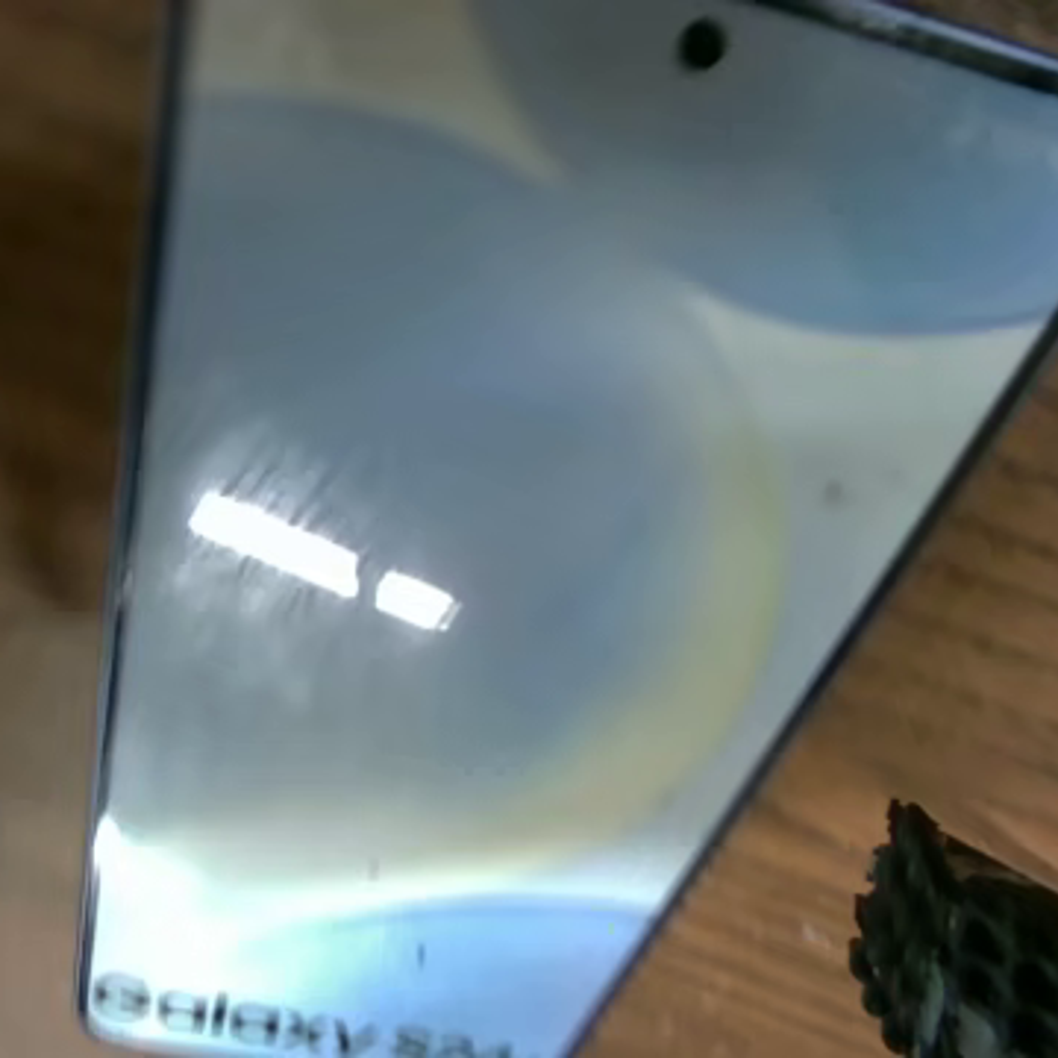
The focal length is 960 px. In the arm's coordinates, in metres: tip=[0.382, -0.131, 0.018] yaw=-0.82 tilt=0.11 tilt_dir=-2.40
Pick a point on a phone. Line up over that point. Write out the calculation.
Phone: pixel (624, 268)
Where the gripper would land: (420, 752)
Offset right in the picture: about 0.016 m
Offset up in the picture: about 0.056 m
Picture right, in the arm's axes = (cos(yaw), sin(yaw)) = (cos(-0.82), sin(-0.82)) = (0.682, -0.731)
Picture up, in the arm's axes = (-sin(yaw), cos(yaw)) = (0.731, 0.682)
Move = offset right * picture right + offset up * picture up = 0.016 * (0.682, -0.731) + 0.056 * (0.731, 0.682) = (0.052, 0.026) m
Goal = tip + move = (0.382, -0.131) + (0.052, 0.026) = (0.434, -0.105) m
Length of the move = sqrt(0.052^2 + 0.026^2) = 0.058 m
Lined up before moving (within 0.02 m)? 0.058 >= 0.02, so no
